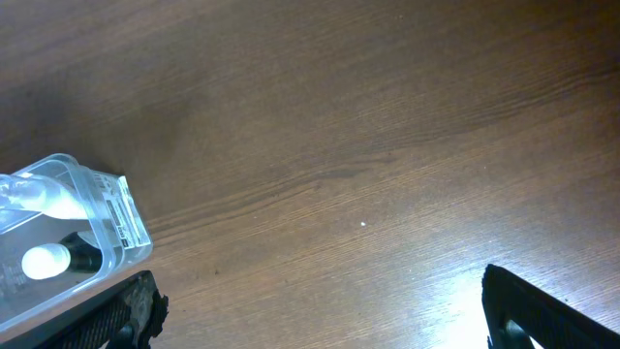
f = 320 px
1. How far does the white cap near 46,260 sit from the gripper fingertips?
30.4 cm
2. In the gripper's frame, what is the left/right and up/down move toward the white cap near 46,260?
left: 23.7 cm; down: 11.7 cm
